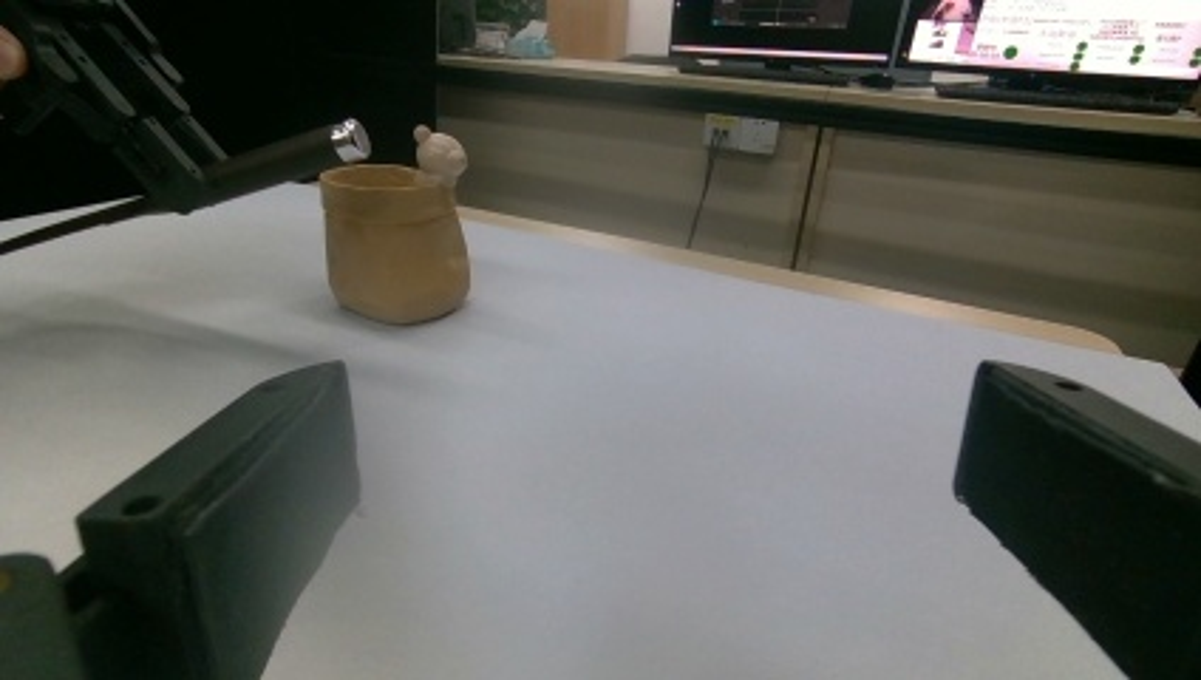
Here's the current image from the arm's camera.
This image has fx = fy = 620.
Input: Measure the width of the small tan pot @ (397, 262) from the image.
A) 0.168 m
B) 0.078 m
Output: B)
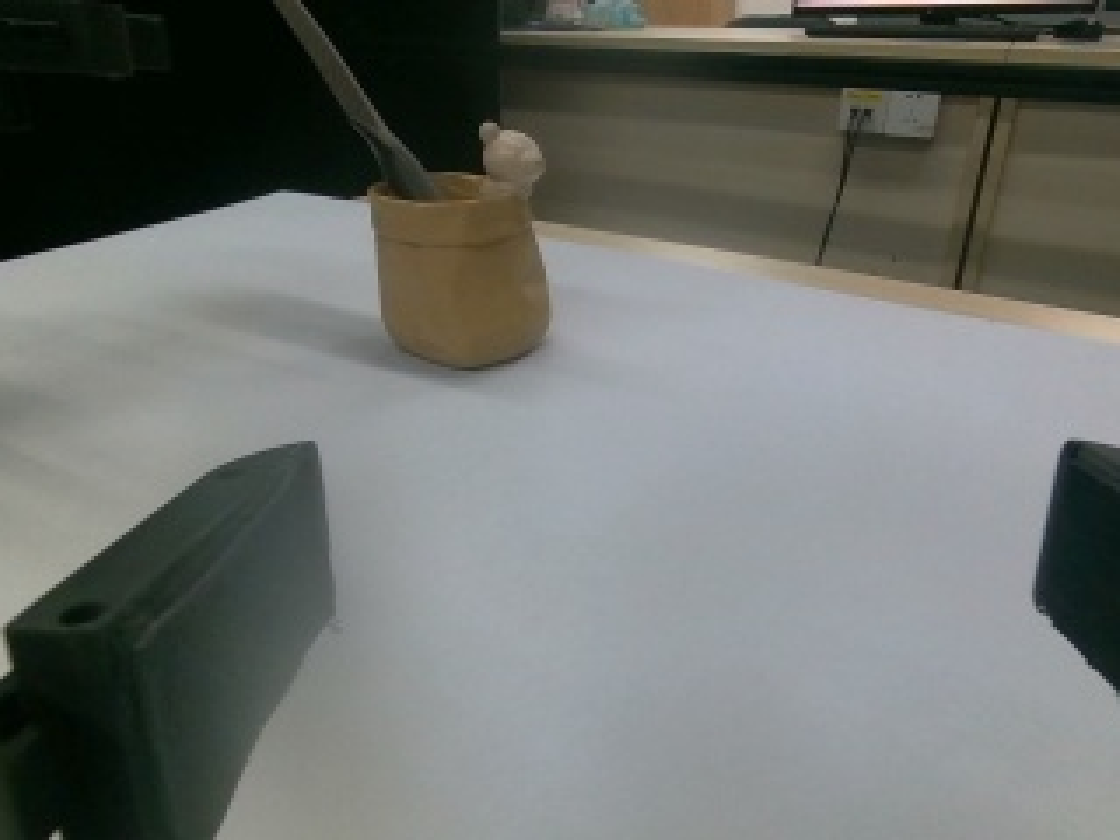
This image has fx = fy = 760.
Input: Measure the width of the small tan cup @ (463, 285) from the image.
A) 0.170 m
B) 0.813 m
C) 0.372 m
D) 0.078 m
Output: D)
